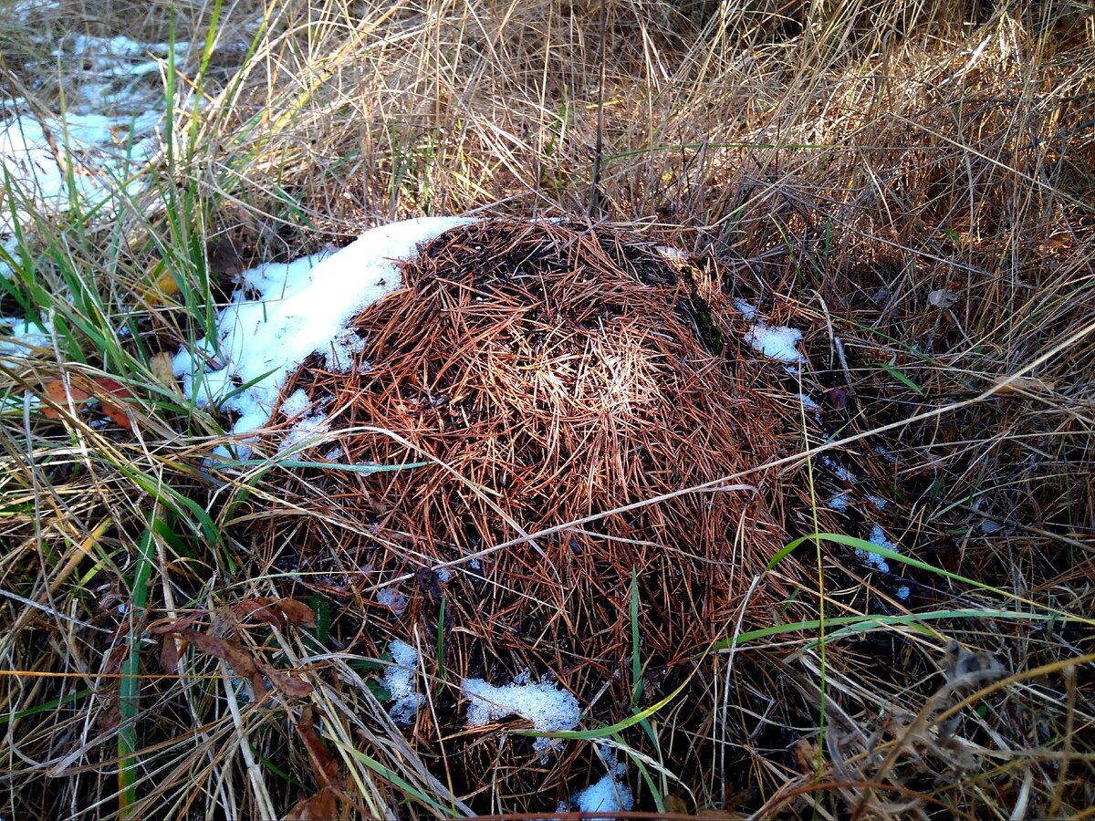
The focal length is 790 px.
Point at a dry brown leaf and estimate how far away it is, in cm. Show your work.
Pixel: (228, 656)
Edges: (180, 630), (265, 682)
Size in the image = √((265 - 180)² + (682 - 630)²) = 100 px
Real size ≈ 7.0 cm
Depth = focal length · real size / size in the image = 790 · 7.0 / 100 = 55.3 cm
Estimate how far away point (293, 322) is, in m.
0.78
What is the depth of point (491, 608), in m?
0.65
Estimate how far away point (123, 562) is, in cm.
67.3
